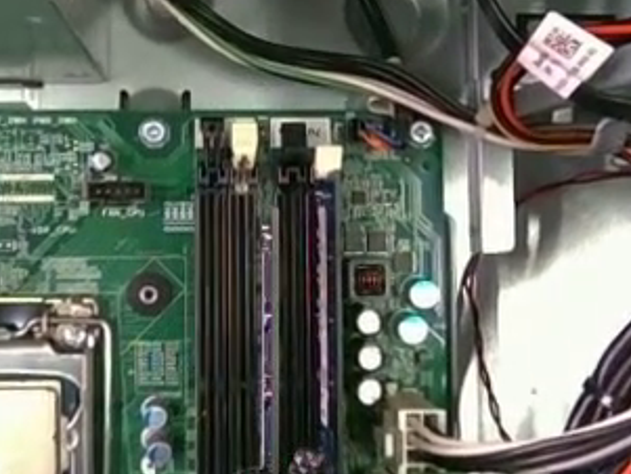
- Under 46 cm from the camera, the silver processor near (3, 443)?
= yes
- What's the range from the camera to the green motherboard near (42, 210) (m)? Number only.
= 0.217
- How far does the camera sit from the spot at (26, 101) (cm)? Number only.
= 21.8
